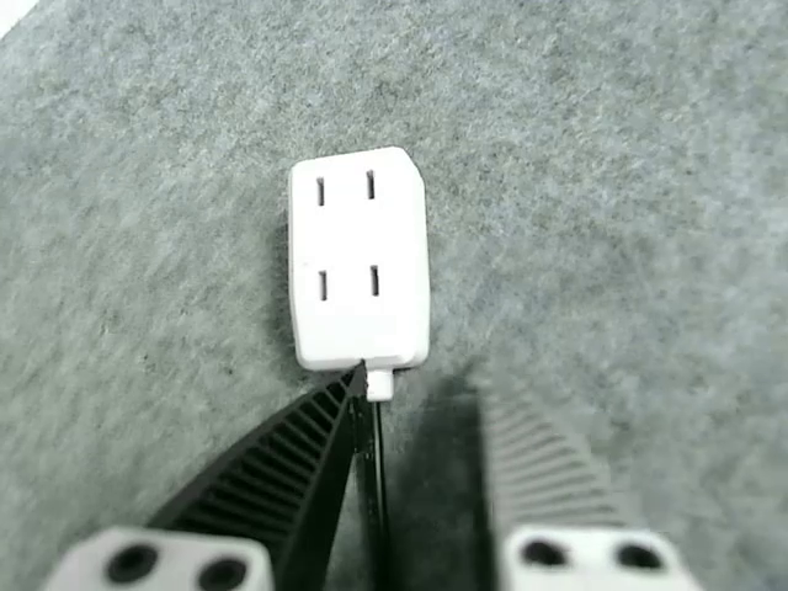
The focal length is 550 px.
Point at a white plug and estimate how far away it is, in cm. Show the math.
Location: (360, 267)
Edge pixels: (359, 153), (359, 360)
Size in pixels = 360 - 153 = 207 px
Actual size ≈ 4.6 cm
Distance from the camera = focal length * actual size / size in pixels = 550 * 4.6 / 207 = 12.2 cm
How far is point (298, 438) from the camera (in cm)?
10.3
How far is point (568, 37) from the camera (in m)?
0.146
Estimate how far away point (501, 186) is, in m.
0.139
